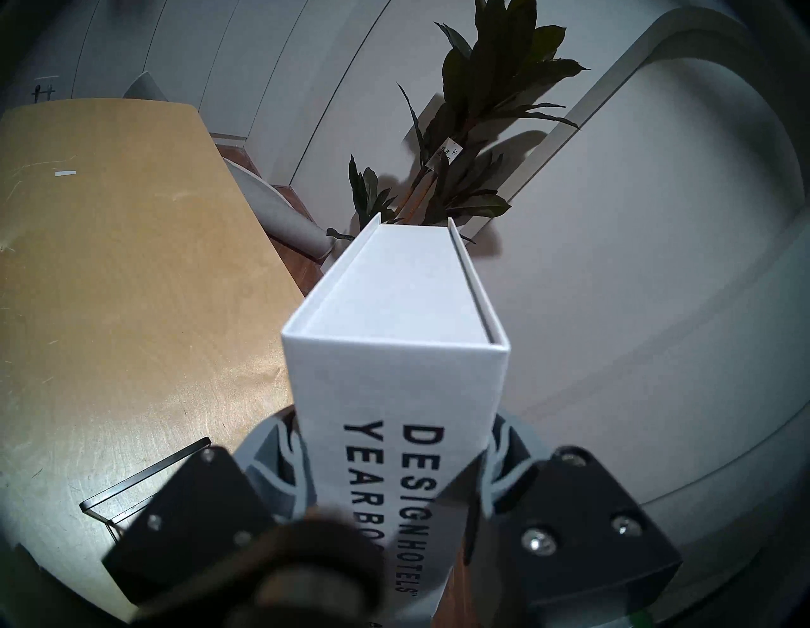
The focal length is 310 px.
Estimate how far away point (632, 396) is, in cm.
95.7
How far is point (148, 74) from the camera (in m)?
1.290
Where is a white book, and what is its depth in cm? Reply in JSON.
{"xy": [397, 345], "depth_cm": 6.4}
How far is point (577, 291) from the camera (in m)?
1.190
